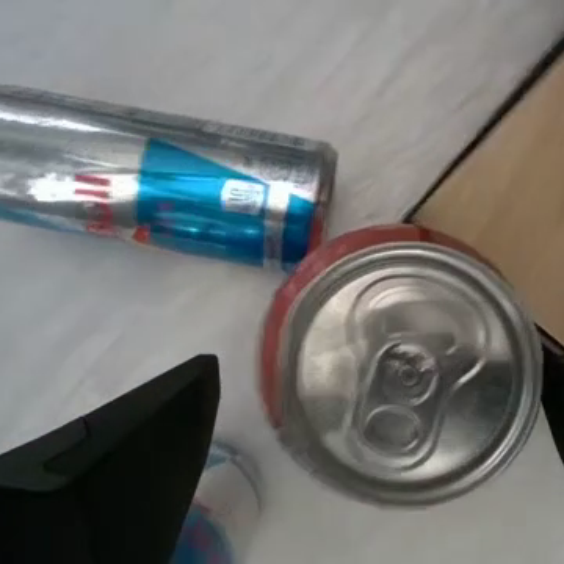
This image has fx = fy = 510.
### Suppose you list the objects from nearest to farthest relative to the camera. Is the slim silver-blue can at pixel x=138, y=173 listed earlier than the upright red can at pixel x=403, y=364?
no

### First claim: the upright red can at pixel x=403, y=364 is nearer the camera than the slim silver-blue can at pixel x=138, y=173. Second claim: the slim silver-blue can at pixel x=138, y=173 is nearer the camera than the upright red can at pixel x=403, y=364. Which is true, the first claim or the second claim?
the first claim

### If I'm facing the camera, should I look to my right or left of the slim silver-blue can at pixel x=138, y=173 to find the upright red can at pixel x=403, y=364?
left

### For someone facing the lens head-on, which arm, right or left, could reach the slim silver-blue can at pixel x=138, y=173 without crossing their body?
right

